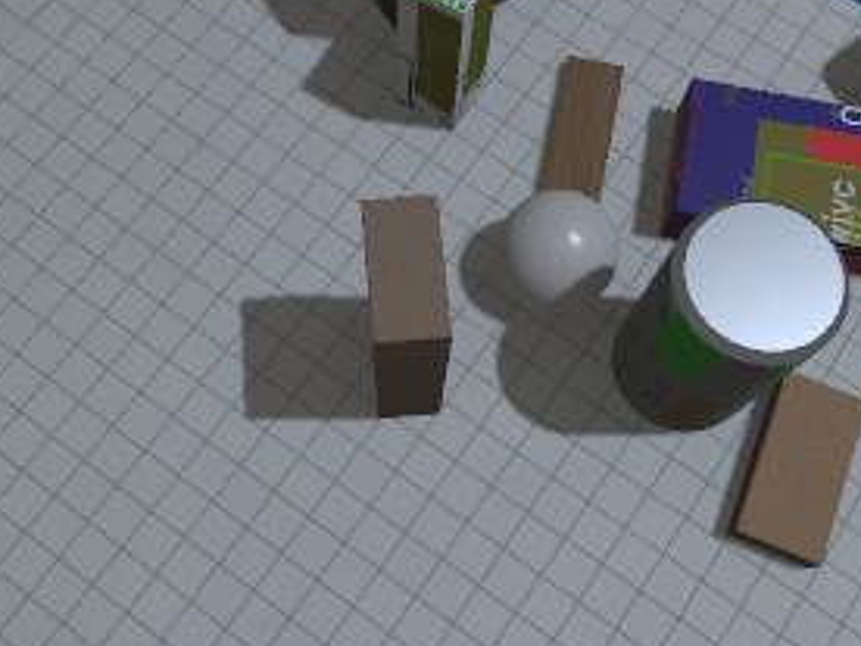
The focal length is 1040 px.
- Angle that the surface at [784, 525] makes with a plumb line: 89°
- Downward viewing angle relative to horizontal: 72°
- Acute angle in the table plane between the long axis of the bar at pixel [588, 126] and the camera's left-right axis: 78°
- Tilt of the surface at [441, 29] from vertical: 0°
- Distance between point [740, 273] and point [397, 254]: 12.6cm
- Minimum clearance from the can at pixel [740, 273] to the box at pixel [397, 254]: 8.3cm
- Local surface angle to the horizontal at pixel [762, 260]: 0°
